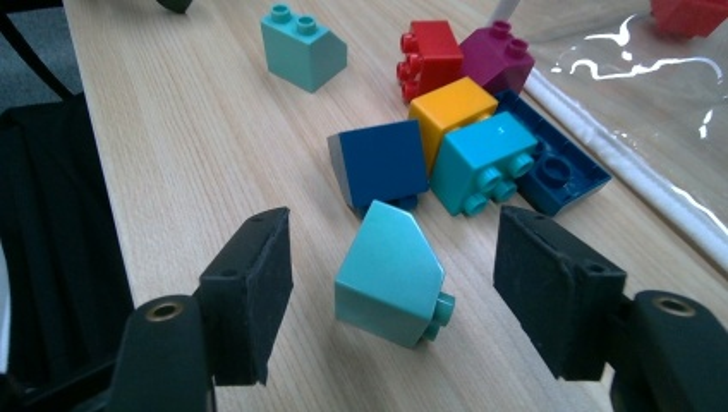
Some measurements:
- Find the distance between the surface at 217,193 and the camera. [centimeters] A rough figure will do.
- around 16 cm
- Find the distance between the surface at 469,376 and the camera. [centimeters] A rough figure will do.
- around 12 cm
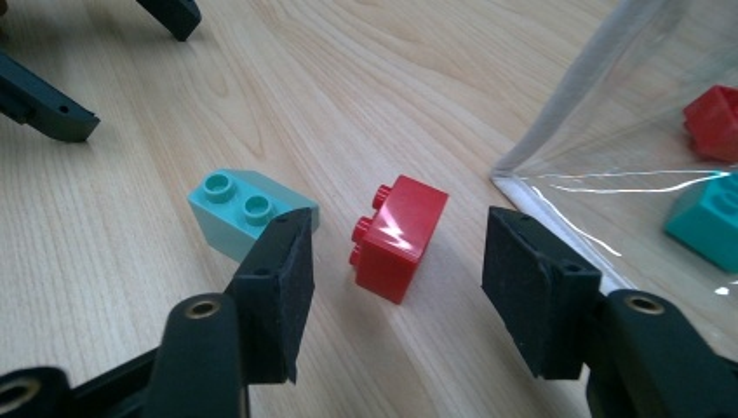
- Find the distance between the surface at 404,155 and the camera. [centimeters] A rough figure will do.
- around 18 cm
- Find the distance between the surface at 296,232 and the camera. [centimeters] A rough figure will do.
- around 9 cm
